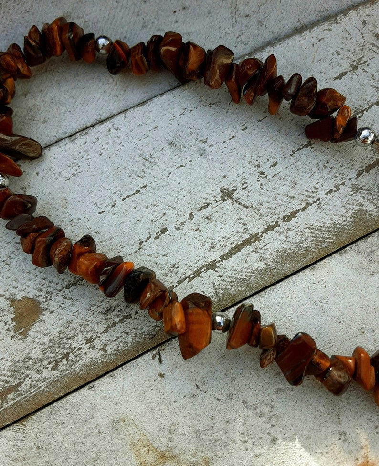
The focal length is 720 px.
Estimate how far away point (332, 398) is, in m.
0.15
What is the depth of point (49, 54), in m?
0.18
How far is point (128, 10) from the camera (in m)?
0.18
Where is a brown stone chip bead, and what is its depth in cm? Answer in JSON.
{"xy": [195, 324], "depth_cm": 15.0}
